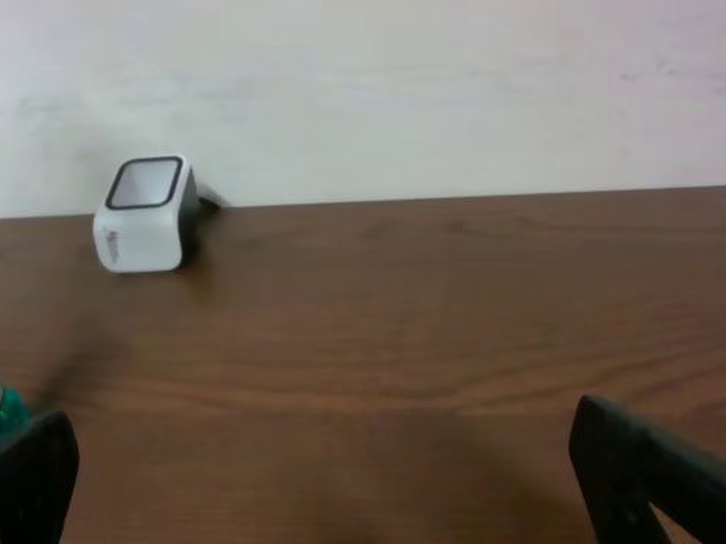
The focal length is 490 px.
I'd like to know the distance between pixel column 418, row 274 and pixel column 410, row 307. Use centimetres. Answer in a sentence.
The actual distance between pixel column 418, row 274 and pixel column 410, row 307 is close to 5.3 centimetres.
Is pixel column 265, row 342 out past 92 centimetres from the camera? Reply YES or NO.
NO.
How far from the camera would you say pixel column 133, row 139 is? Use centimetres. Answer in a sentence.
Seen from the camera, pixel column 133, row 139 lies at a depth of 56.2 centimetres.
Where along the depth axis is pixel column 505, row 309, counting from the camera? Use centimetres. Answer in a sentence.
Pixel column 505, row 309 is at a depth of 41.2 centimetres.
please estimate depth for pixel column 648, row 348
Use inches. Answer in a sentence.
Pixel column 648, row 348 lies at roughly 14.4 inches from the camera.
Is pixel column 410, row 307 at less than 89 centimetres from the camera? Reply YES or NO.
YES.
